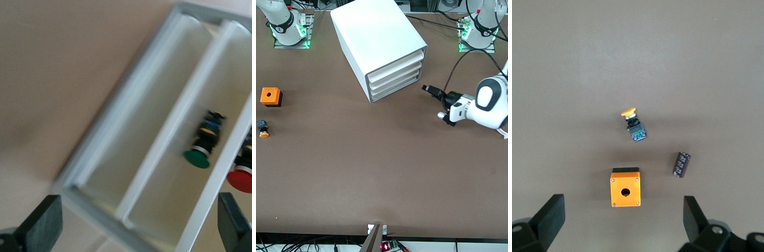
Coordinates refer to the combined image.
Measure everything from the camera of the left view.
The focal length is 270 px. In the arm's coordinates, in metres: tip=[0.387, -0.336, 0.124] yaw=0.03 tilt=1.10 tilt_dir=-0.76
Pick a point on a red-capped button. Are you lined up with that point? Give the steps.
Red-capped button: pixel (248, 164)
Where the gripper would land if lowered vertically: (15, 111)
Gap right in the picture ≈ 0.143 m
Gap up in the picture ≈ -0.112 m
Picture right, in the arm's axes = (cos(yaw), sin(yaw)) = (cos(0.03), sin(0.03)) = (1.000, 0.030)
Picture up, in the arm's axes = (-sin(yaw), cos(yaw)) = (-0.030, 1.000)
Move = gap right × picture right + gap up × picture up = 0.143 × (1.000, 0.030) + (-0.112) × (-0.030, 1.000) = (0.146, -0.108) m
Goal = tip + move = (0.387, -0.336) + (0.146, -0.108) = (0.533, -0.444) m
Length of the move = √(0.146² + (-0.108)²) = 0.182 m
Lined up (within 0.02 m)? 0.182 ≥ 0.02, so no
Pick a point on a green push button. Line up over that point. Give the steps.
Green push button: pixel (212, 137)
Where the gripper would land if lowered vertically: (15, 111)
Gap right in the picture ≈ 0.167 m
Gap up in the picture ≈ -0.129 m
Picture right, in the arm's axes = (cos(yaw), sin(yaw)) = (cos(0.03), sin(0.03)) = (1.000, 0.030)
Picture up, in the arm's axes = (-sin(yaw), cos(yaw)) = (-0.030, 1.000)
Move = gap right × picture right + gap up × picture up = 0.167 × (1.000, 0.030) + (-0.129) × (-0.030, 1.000) = (0.171, -0.124) m
Goal = tip + move = (0.387, -0.336) + (0.171, -0.124) = (0.558, -0.460) m
Length of the move = √(0.171² + (-0.124)²) = 0.211 m
Lined up already (within 0.02 m)? 0.211 ≥ 0.02, so no
